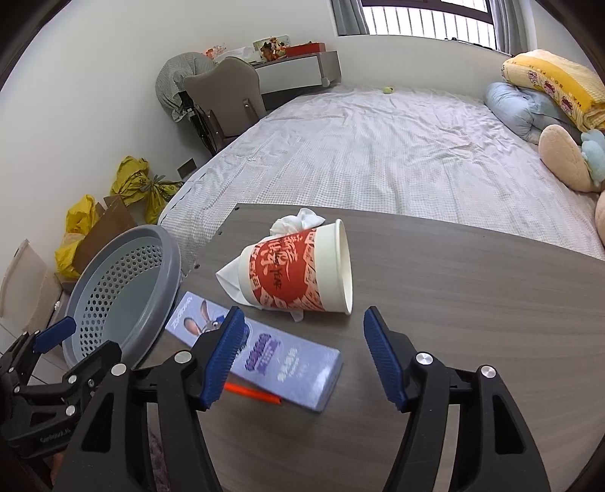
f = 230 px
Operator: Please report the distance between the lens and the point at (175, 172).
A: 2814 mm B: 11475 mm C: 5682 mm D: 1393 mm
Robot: D
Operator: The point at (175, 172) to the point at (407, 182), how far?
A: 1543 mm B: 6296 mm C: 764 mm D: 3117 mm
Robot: A
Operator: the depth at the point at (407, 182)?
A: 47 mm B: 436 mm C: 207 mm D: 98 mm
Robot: B
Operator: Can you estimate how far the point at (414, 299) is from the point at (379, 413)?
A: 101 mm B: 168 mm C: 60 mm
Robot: A
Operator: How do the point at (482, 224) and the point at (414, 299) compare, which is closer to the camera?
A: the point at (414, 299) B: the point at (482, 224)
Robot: A
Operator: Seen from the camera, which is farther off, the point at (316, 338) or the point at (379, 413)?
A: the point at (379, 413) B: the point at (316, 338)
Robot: B
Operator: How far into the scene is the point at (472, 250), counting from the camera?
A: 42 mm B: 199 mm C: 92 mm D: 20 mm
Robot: B
